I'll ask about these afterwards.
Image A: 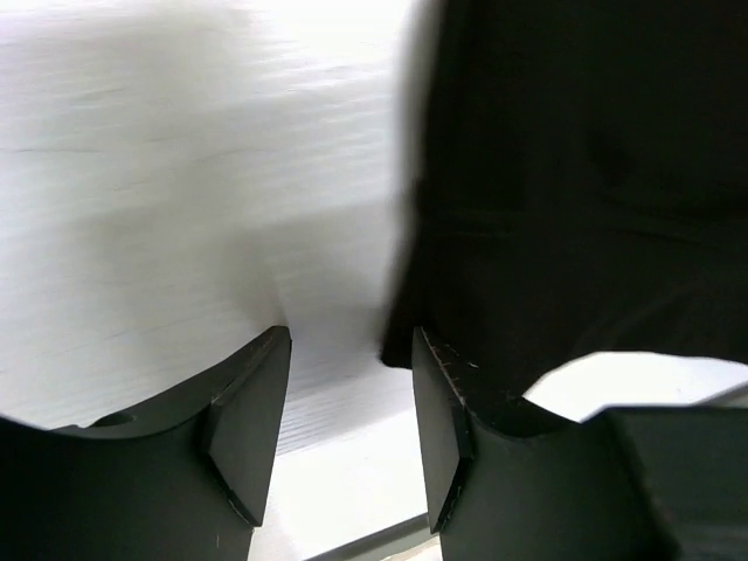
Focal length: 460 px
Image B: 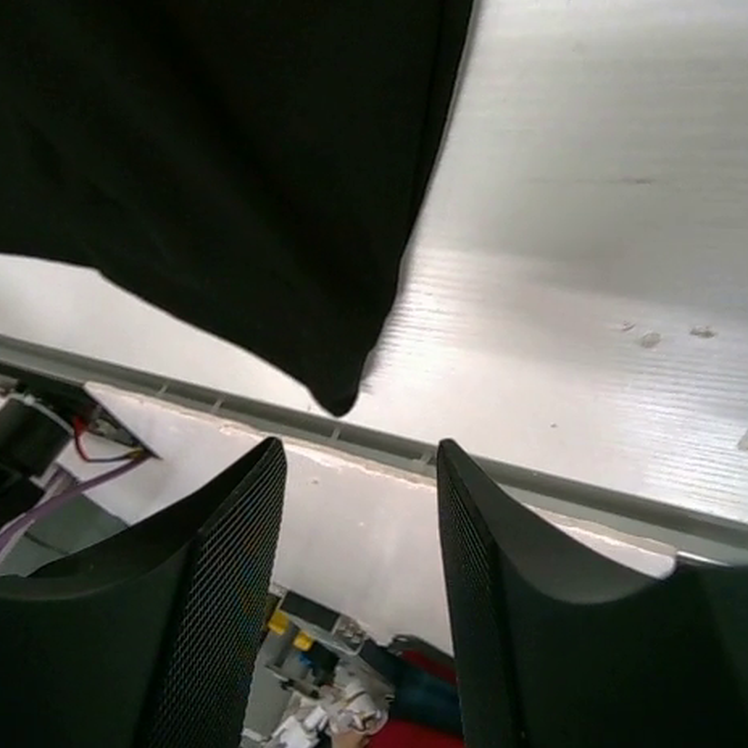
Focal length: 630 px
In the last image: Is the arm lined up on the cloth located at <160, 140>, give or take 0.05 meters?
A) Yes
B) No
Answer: B)
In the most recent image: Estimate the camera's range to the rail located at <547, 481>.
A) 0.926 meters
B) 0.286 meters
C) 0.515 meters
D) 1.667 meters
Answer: B)
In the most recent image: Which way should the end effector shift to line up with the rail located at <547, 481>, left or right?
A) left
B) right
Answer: B)
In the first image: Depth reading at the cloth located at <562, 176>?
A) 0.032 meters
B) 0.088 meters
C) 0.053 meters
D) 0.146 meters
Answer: D)
